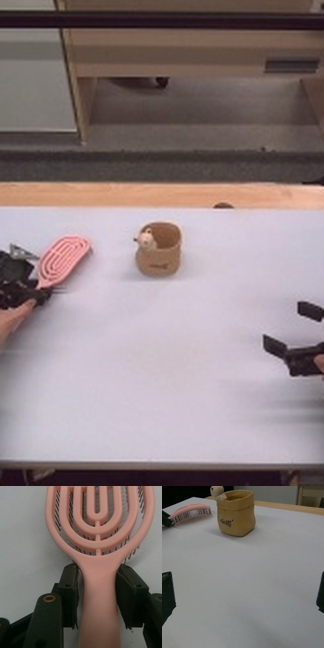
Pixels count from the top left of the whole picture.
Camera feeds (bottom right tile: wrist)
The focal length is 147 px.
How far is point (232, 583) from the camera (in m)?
0.216
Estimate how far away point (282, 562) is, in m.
0.234
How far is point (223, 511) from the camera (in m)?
0.292
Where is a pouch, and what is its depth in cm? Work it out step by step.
Position in the image: (236, 514)
Endpoints: (217, 514), (253, 512)
Size in the image = sqrt((253 - 217)^2 + (514 - 512)^2) = 36 px
Physical size: about 7.6 cm
Distance = focal length * physical size / size in the image = 147 * 7.6 / 36 = 31.0 cm
